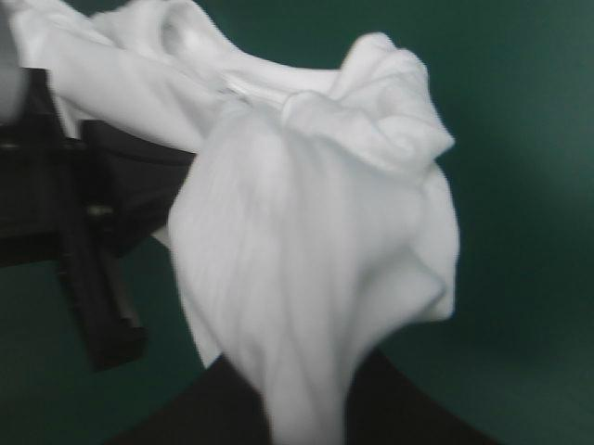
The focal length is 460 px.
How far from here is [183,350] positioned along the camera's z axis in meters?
0.283

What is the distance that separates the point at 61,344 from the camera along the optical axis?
358 millimetres

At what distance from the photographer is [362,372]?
8.0 cm

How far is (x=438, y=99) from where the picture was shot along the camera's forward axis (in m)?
0.186

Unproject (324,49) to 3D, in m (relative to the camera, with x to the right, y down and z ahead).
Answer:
(0.013, -0.072, 0.218)

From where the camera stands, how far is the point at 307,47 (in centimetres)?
22.3

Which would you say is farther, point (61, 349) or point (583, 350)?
point (61, 349)

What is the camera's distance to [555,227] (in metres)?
0.163

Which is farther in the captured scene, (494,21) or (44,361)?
(44,361)

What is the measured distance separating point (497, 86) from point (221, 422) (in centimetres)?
15.7

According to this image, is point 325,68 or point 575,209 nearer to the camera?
point 575,209

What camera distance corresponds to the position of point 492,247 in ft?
0.575

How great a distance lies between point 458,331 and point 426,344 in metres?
0.015

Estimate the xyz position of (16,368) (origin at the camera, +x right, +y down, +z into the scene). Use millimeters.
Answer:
(-227, 136, 376)

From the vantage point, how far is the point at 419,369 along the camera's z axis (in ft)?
0.635

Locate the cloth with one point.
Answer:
(306,233)

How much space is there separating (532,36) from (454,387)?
137 millimetres

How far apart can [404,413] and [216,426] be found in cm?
2.7
